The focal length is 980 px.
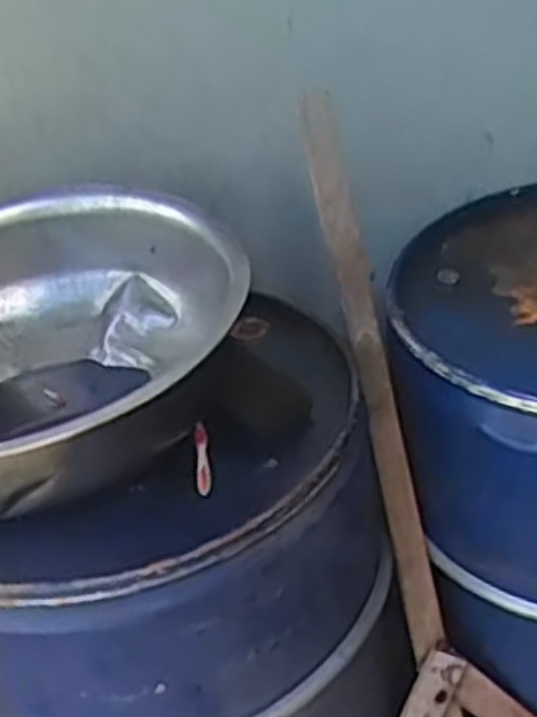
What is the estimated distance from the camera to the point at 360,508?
1.17m

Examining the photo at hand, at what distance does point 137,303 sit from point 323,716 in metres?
0.55

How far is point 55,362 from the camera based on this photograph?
1233 millimetres

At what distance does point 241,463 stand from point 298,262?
65.6 cm

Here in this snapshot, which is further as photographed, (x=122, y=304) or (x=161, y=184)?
(x=161, y=184)

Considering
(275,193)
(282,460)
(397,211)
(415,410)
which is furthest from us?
(397,211)

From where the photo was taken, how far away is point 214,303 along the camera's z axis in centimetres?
116.0

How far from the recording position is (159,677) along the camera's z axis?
93.6 cm

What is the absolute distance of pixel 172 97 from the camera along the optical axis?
4.665ft

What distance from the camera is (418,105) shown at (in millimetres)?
1469

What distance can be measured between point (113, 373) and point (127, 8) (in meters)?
0.46

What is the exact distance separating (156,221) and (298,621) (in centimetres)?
49.8

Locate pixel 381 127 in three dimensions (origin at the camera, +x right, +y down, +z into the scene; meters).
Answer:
(0.178, -0.356, 1.547)

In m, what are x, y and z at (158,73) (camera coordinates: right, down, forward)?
(-0.147, -0.386, 1.390)

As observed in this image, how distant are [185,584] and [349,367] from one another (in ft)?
1.22

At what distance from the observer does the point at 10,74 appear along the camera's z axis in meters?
1.36

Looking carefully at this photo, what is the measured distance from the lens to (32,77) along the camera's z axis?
1.38 m

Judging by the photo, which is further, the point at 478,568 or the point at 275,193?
the point at 275,193

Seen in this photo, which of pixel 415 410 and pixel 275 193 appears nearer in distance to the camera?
pixel 415 410

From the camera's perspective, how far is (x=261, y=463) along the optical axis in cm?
101.7

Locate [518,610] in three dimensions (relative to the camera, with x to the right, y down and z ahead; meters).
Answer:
(0.301, 0.303, 1.138)

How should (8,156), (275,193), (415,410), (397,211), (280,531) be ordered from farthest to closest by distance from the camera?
(397,211) > (275,193) > (8,156) > (415,410) > (280,531)

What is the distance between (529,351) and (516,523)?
195 mm
